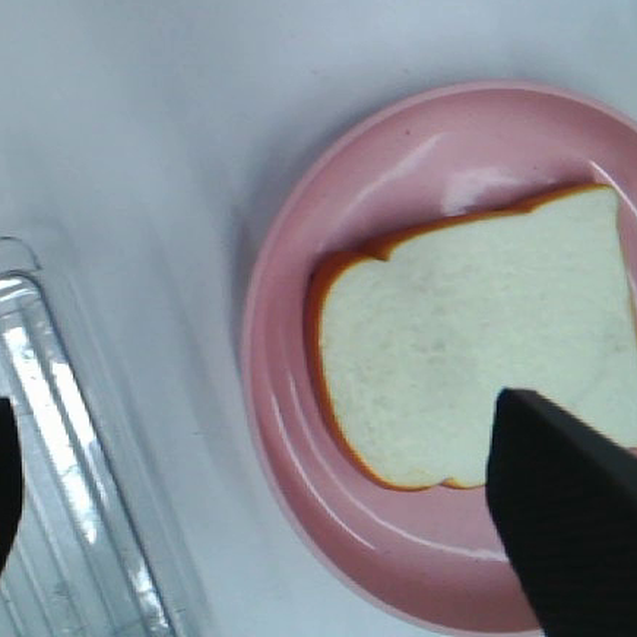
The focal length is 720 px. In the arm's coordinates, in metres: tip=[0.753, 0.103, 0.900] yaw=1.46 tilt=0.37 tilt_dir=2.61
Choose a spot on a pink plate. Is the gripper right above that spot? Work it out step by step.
Pink plate: at (465, 148)
Spot straight below the gripper: (178, 323)
Gap right in the picture ≈ 0.115 m
Gap up in the picture ≈ 0.072 m
Picture right, in the arm's axes = (cos(yaw), sin(yaw)) = (cos(1.46), sin(1.46)) = (0.111, 0.994)
Picture up, in the arm's axes = (-sin(yaw), cos(yaw)) = (-0.994, 0.111)
Move = gap right × picture right + gap up × picture up = 0.115 × (0.111, 0.994) + 0.072 × (-0.994, 0.111) = (-0.059, 0.122) m
Goal = tip + move = (0.753, 0.103) + (-0.059, 0.122) = (0.694, 0.225) m
Distance to move = √((-0.059)² + 0.122²) = 0.136 m
Lined up (within 0.02 m)? 0.136 ≥ 0.02, so no
